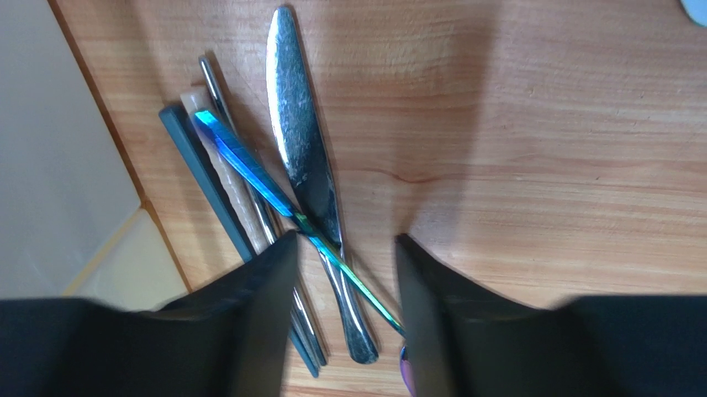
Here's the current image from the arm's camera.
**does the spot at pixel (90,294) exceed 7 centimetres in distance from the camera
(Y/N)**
Y

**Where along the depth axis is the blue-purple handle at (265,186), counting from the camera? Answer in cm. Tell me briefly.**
Close to 13.5 centimetres.

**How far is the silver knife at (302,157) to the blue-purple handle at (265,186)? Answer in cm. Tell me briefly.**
Around 1.9 centimetres, point to point.

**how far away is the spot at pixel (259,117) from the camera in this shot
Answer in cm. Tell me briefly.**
I'd estimate 12.4 centimetres.

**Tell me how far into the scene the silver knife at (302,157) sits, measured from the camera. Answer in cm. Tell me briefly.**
It's about 12.9 centimetres away.

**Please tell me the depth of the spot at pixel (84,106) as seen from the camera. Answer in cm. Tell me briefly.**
I'd say 11.8 centimetres.

